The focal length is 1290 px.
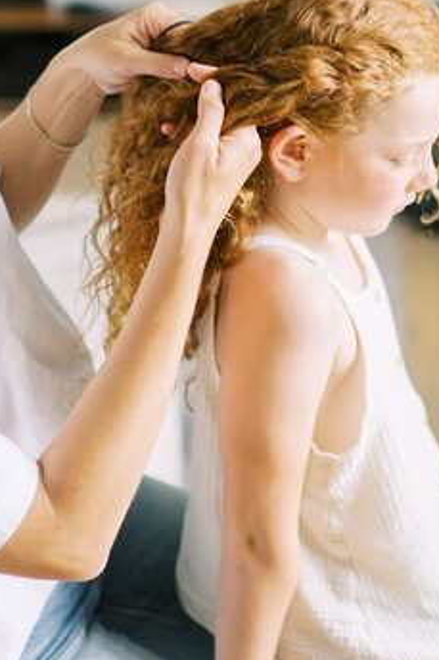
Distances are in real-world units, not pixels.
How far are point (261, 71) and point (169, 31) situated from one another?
135 millimetres

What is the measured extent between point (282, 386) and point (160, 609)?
0.37 metres

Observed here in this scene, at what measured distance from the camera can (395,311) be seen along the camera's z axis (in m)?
3.10

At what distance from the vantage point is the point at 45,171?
121cm

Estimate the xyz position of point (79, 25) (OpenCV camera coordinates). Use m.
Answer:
(-0.51, -1.11, 4.74)

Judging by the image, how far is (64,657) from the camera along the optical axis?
105cm

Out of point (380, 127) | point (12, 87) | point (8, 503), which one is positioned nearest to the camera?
point (8, 503)

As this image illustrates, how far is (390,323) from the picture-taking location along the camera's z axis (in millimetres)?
1096

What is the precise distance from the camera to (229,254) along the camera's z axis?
1.00 meters

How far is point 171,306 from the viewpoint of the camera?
868 millimetres

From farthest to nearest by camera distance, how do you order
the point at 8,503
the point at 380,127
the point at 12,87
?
the point at 12,87 → the point at 380,127 → the point at 8,503

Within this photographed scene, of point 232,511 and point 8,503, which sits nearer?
point 8,503

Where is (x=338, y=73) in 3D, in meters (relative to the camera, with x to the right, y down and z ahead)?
(0.09, -0.19, 0.96)

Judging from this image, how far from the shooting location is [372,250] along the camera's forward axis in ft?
11.6

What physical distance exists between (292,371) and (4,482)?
0.24 metres

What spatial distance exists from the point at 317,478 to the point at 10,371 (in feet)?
0.85

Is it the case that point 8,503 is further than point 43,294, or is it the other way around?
point 43,294

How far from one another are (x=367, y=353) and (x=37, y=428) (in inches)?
10.5

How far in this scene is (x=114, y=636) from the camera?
1.13 m

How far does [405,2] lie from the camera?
3.29ft

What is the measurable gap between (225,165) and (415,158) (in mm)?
195

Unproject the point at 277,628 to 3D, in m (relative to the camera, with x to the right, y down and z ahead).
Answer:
(0.05, 0.24, 1.03)

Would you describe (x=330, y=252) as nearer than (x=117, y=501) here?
No
